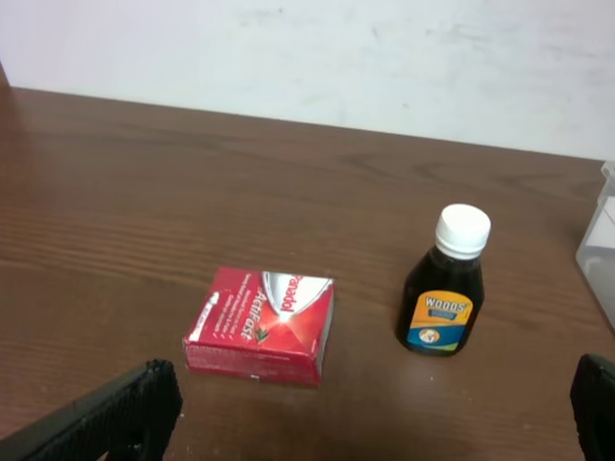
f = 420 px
| width of the bottle near (x=443, y=295) in scene (inches) | 1.8 |
| the red box near (x=255, y=338) grip opening (inches) | 3.3 |
| Distance (the red box near (x=255, y=338), the bottle near (x=443, y=295)) (inches) | 4.7 |
| depth to the bottle near (x=443, y=295) (inches) | 10.3 |
